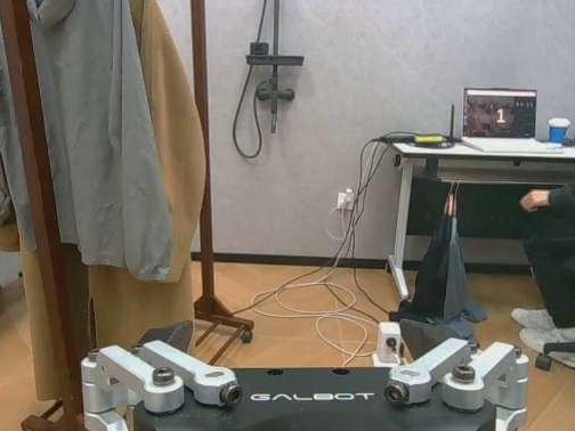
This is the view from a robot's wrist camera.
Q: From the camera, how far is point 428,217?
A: Depth: 88.2 inches.
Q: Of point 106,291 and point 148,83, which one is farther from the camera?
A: Farther: point 106,291
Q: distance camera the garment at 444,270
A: 69.4 inches from the camera.
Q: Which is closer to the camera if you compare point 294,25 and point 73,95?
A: Point 73,95, it seems.
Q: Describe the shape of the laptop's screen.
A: Rectangular
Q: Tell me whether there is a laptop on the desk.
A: Yes, there is an open laptop on the desk.
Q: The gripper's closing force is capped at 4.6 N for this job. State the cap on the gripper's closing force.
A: 4.6 N
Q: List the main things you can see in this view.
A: I can see clothes on a wooden rack, a wall-mounted shower fixture, a desk with a laptop and a blue cup, cables on the floor, an umbrella-like dark item, part of a seated person, and the robot's own arms.
